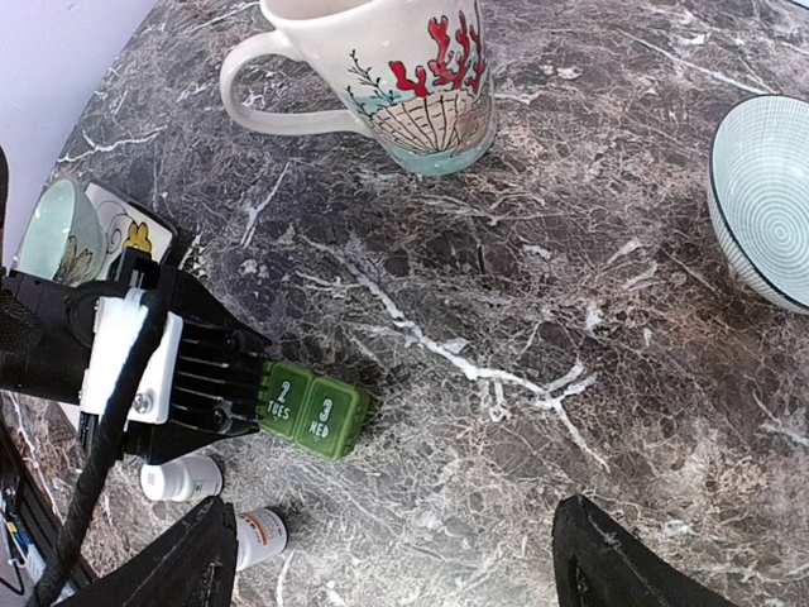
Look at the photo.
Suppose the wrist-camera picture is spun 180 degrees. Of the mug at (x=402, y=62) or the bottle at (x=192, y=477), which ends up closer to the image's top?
the bottle

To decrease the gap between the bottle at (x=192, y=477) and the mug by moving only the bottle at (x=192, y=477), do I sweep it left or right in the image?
right

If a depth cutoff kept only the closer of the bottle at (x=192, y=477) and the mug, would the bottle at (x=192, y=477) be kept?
no

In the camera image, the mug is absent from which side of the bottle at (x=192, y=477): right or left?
left

